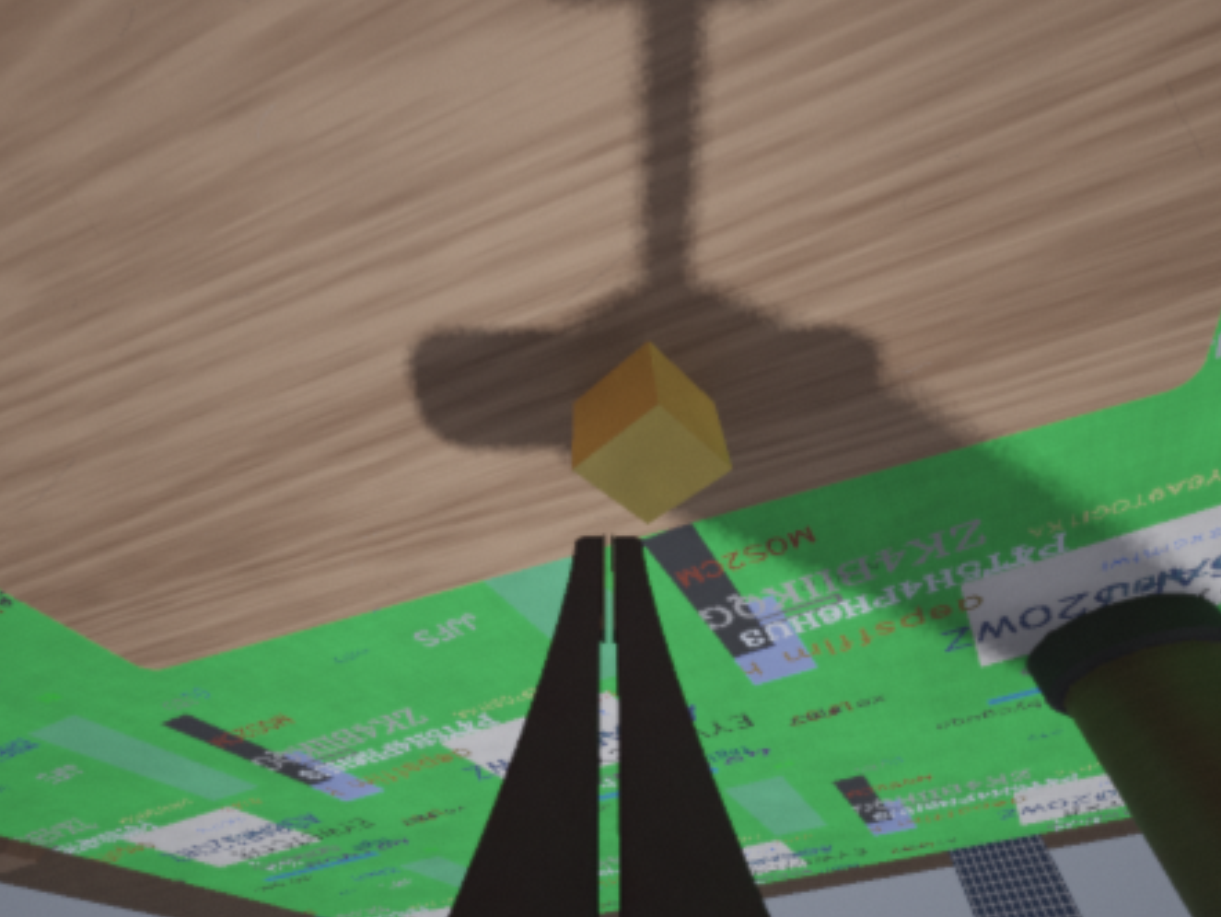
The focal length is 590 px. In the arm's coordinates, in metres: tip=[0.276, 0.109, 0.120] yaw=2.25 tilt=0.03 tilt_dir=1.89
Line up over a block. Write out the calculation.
Block: at (647, 435)
Going straight down, the gripper lands at: (603, 374)
Gap right in the image ≈ 0.012 m
Gap up in the image ≈ 0.001 m
Image right, in the arm's axes = (cos(yaw), sin(yaw)) = (cos(2.25), sin(2.25)) = (-0.628, 0.778)
Image up, in the arm's axes = (-sin(yaw), cos(yaw)) = (-0.778, -0.628)
Move = gap right · image right + gap up · image up = 0.012 · (-0.628, 0.778) + 0.001 · (-0.778, -0.628) = (-0.008, 0.009) m
New position = tip + move = (0.276, 0.109) + (-0.008, 0.009) = (0.268, 0.118) m
Distance to move = √((-0.008)² + 0.009²) = 0.012 m
Lined up to begin with (within 0.02 m)? 0.012 < 0.02, so yes
